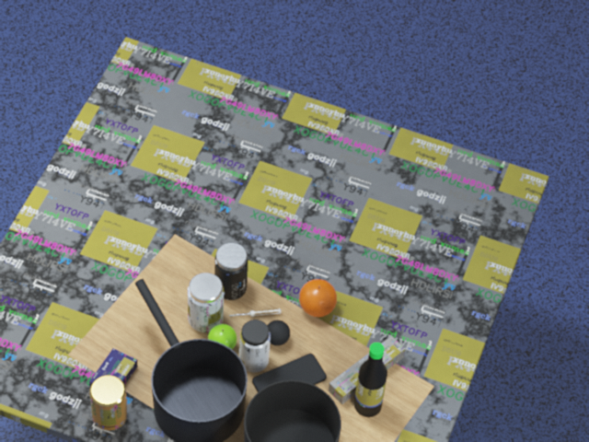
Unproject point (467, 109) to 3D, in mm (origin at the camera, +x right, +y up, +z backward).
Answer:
(519, 335, -5157)

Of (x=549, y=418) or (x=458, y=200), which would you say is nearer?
(x=458, y=200)

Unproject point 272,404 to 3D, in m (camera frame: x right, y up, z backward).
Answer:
(-0.046, -0.388, -3.643)

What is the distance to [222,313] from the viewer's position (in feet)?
12.331

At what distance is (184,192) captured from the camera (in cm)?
400.2

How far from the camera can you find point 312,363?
3738 mm

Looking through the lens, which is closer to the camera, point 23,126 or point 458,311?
point 458,311

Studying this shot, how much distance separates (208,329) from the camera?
12.349 feet

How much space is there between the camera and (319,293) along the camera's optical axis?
3764 millimetres

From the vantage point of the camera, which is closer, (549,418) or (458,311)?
(458,311)

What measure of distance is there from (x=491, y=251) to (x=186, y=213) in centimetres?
70.7

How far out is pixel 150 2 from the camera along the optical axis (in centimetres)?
535.1

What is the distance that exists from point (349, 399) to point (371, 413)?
64 millimetres

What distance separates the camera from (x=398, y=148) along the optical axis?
410.7 cm

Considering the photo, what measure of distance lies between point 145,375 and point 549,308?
146.3 centimetres

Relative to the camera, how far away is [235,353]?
361.9 cm

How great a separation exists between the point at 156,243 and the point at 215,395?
1.381 ft
